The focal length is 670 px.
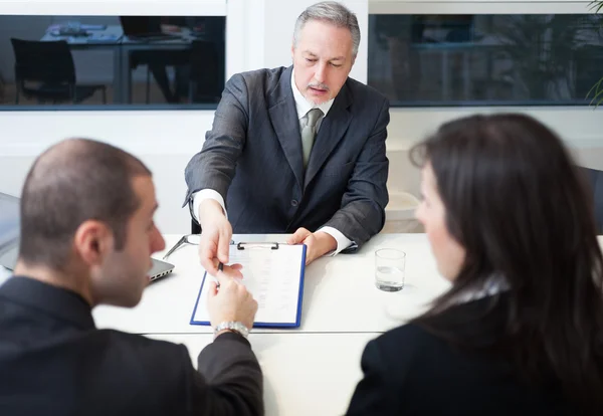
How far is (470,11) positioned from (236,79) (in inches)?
60.3

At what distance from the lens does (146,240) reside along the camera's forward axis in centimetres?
108

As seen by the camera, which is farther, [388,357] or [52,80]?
[52,80]

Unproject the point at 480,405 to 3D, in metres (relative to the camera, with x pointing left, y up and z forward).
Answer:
(-0.24, -0.26, 0.89)

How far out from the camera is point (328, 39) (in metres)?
2.18

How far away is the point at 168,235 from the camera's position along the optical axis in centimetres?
212

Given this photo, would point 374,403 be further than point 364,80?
No

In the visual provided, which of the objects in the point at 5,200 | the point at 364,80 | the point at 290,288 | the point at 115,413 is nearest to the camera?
the point at 115,413

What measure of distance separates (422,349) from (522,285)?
16 cm

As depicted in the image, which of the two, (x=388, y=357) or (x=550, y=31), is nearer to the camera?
(x=388, y=357)

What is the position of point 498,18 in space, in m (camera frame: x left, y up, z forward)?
(-1.02, 0.98, 3.46)

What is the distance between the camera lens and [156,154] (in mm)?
3217

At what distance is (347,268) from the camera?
6.16 ft

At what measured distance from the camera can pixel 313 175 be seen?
2.35 metres

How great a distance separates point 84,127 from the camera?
335 centimetres

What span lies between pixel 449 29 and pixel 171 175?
1.62 metres

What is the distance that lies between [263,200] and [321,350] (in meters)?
1.07

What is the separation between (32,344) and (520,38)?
10.6 feet

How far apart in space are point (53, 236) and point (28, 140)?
257 cm

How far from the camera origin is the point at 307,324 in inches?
60.7

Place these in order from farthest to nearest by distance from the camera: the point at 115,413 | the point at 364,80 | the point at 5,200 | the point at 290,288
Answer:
the point at 364,80, the point at 5,200, the point at 290,288, the point at 115,413

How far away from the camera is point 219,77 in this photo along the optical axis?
348 centimetres

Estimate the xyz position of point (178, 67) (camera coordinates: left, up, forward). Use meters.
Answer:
(0.64, 0.73, 3.49)
